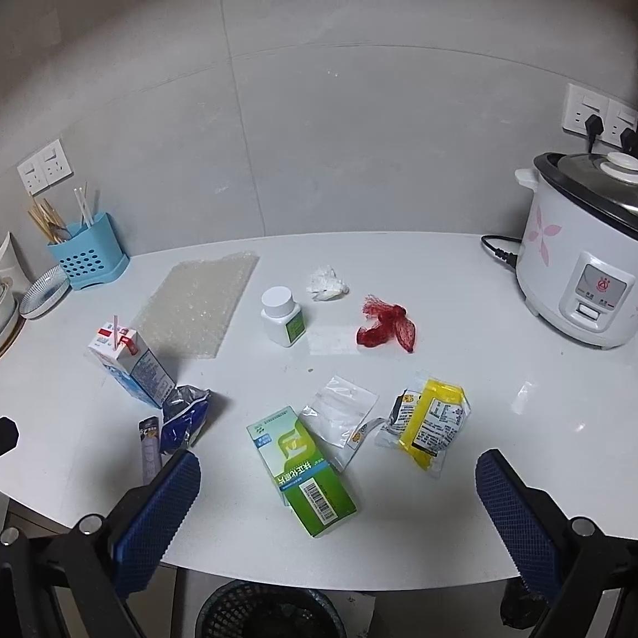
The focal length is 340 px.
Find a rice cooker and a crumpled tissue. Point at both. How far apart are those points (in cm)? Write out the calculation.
Rice cooker: pixel (602, 251), depth ≈ 27.9 cm
Crumpled tissue: pixel (329, 283), depth ≈ 46.9 cm
Offset across the image ≈ 30.6 cm
Depth offset = 46.9 - 27.9 = 19.0 cm
Straight-line distance = sqrt(offset across the image^2 + depth offset^2) = sqrt(30.6^2 + 19.0^2) = 36.0 cm
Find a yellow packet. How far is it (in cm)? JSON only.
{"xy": [428, 422], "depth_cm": 32.5}
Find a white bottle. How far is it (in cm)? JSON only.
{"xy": [282, 317], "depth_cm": 39.7}
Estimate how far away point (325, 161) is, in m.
0.48
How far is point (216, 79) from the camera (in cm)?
35.7
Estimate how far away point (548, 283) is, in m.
0.37
